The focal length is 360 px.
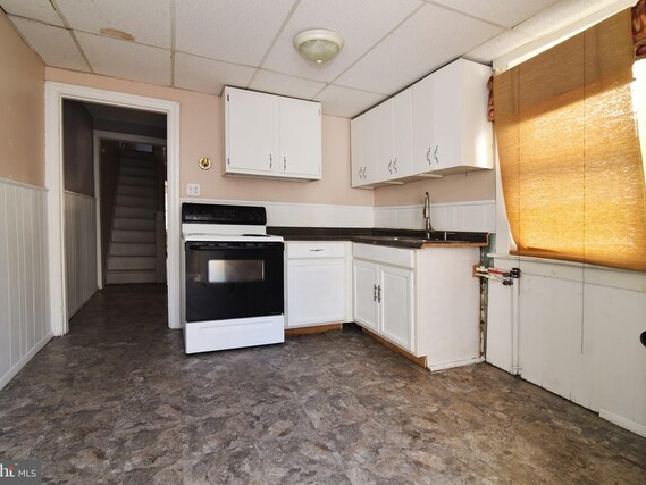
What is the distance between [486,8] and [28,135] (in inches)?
120

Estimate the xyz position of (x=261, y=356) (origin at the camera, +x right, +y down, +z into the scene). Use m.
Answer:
(-0.44, 0.82, 2.56)

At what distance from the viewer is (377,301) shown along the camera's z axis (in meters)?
2.76

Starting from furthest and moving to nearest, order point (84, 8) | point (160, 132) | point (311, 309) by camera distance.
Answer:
point (160, 132) > point (311, 309) > point (84, 8)

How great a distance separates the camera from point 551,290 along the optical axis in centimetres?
205

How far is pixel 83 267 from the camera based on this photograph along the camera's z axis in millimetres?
4148

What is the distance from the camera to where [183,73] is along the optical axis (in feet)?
9.23

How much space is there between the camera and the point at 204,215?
306cm

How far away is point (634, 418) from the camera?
1639mm

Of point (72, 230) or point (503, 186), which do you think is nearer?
point (503, 186)

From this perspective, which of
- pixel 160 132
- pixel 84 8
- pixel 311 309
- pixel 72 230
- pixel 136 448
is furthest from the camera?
pixel 160 132

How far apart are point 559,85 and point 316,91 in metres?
1.84

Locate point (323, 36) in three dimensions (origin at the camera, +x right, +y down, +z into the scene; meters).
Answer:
(0.00, -1.25, 2.17)

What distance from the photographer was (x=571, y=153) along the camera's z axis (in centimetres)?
190

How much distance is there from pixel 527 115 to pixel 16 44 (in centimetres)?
323

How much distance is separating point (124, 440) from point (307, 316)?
166 cm

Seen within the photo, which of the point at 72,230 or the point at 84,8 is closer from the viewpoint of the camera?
the point at 84,8

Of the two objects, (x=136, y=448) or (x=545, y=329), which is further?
(x=545, y=329)

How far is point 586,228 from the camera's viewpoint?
6.01ft

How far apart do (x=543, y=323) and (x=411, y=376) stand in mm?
840

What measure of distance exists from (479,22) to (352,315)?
2305mm

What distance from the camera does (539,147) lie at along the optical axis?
6.77 ft

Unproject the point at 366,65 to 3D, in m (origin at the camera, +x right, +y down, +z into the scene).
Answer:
(0.32, -1.29, 2.60)
